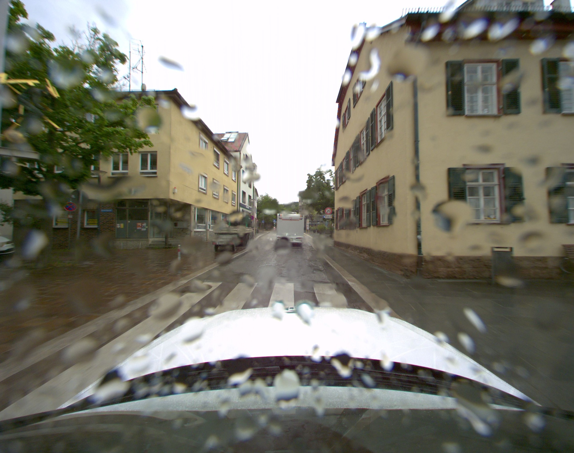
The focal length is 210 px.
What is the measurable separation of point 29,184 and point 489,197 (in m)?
15.2

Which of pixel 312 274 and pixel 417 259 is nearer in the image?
pixel 417 259

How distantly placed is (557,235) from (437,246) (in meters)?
3.28

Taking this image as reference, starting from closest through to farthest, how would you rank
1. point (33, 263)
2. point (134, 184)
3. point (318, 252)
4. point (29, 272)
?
point (29, 272) < point (33, 263) < point (318, 252) < point (134, 184)

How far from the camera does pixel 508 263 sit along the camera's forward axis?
589 centimetres

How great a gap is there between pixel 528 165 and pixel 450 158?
213 cm

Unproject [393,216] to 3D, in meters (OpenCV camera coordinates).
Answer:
(3.28, -0.26, 6.85)

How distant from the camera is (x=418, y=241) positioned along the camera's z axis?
590cm

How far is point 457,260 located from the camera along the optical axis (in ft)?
19.4

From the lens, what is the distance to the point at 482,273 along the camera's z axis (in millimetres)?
5887

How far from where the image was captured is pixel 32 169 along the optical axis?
303 inches

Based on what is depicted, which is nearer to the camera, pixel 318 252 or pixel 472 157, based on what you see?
pixel 472 157

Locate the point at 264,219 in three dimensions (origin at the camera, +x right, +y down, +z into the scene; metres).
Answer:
(-7.73, -1.73, 63.11)

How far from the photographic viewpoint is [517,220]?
5.97 metres

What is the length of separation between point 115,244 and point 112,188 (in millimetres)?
3828

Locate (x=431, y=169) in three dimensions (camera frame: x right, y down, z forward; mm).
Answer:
(4024, -1563, 6163)

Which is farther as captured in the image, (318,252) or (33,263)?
(318,252)

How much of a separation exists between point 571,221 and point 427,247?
413 cm

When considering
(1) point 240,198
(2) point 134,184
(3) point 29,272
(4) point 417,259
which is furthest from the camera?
(1) point 240,198

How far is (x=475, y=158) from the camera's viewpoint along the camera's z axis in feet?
20.2

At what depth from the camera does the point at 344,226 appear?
14570 mm

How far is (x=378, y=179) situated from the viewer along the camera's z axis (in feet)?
27.0

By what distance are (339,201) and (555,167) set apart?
1047 centimetres
